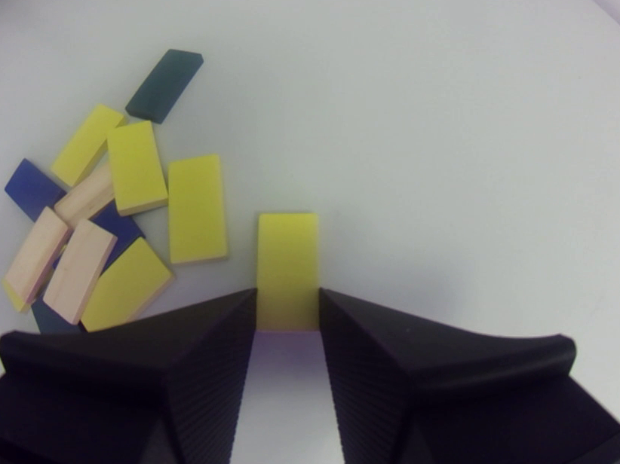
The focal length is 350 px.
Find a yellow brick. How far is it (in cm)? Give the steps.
Position in the image: (286, 281)
Edge pixels: (287, 214), (287, 330)
Apparent size = 330 - 214 = 116 px
True size ~ 4.1 cm
Distance = focal length * true size / apparent size = 350 * 4.1 / 116 = 12.4 cm
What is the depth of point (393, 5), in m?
0.171
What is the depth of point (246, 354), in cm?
10.3
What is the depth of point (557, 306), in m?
0.108
